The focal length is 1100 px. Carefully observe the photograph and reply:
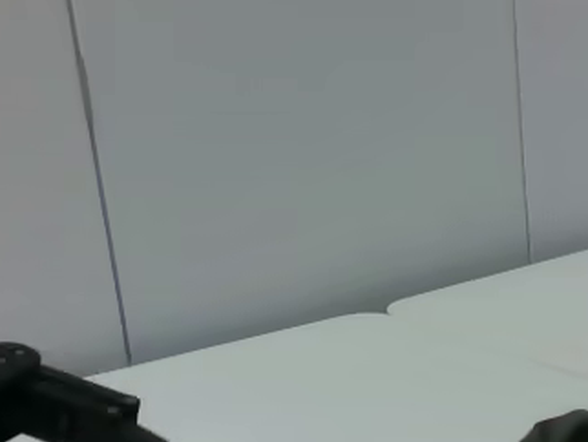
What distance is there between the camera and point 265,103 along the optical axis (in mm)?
887

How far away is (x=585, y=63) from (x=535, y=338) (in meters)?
0.34

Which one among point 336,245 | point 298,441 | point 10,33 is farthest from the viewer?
point 336,245

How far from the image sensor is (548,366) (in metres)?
0.73

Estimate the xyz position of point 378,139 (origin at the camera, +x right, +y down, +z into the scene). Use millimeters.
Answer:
(72, -68, 939)

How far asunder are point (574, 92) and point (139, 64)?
1.364ft

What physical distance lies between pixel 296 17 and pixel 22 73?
0.723 feet

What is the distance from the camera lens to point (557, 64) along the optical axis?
1.01m

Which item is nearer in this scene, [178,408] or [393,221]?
[178,408]

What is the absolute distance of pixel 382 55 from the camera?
0.93 meters

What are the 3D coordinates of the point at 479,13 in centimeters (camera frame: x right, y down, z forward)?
(15.9, -17.7, 96.3)

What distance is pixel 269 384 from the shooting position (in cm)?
76.4

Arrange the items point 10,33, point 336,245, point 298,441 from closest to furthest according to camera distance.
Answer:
point 298,441
point 10,33
point 336,245

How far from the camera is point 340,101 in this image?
3.009ft

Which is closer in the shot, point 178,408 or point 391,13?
point 178,408

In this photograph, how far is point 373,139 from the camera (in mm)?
936

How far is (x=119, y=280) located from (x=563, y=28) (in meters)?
0.46

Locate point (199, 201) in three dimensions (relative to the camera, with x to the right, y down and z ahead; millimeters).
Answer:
(-74, -15, 875)

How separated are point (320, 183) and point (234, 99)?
10.4 cm

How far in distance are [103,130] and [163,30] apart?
8.8cm

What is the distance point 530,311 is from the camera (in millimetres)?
865

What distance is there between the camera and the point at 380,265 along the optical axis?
0.96 m
